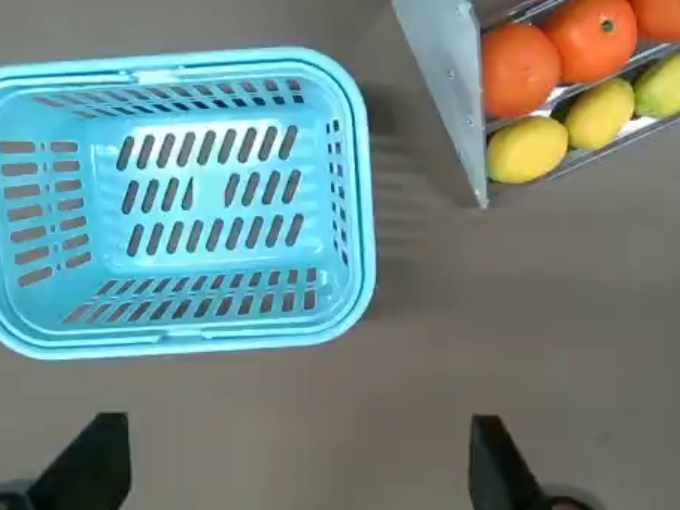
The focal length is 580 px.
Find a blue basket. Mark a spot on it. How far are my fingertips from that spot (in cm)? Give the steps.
Where the fingertips would meet: at (303, 424), depth ~ 15.6 cm
Blue basket: at (160, 205), depth ~ 62.6 cm
Ahead = object depth - fingertip depth = 62.6 - 15.6 = 47.0 cm
Right of the fingertips ~ -17.9 cm
Down from the fingertips ~ -8.5 cm
Straight-line distance = sqrt(ahead**2 + right**2 + down**2) = sqrt(47.0**2 + (-17.9)**2 + (-8.5)**2) = 51.0 cm
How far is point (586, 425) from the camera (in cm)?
67.3
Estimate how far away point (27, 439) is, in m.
0.664
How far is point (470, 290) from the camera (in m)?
0.646
